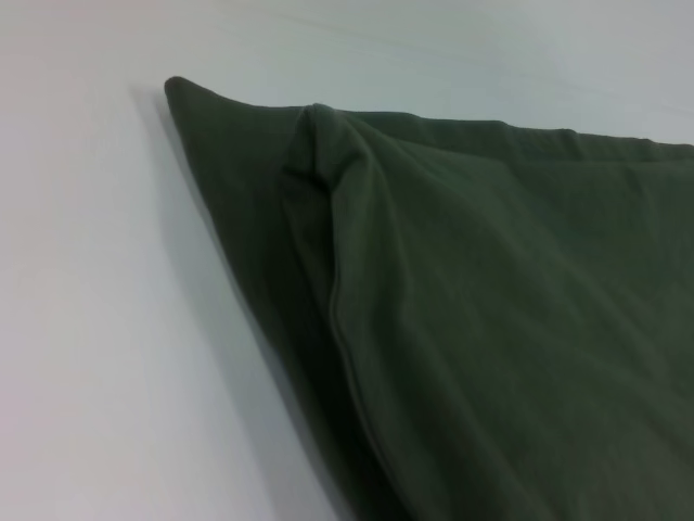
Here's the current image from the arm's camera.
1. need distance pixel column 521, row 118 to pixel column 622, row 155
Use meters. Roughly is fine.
Just about 0.08 m.
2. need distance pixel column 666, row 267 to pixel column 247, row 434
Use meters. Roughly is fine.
Just about 0.28 m.
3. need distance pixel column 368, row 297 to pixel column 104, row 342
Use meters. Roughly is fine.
Just about 0.10 m.
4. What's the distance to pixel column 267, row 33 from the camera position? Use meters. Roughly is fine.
Pixel column 267, row 33 sits about 0.35 m away.
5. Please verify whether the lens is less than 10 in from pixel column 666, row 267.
No.
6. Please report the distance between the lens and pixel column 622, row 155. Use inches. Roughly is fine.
Its depth is about 18 in.
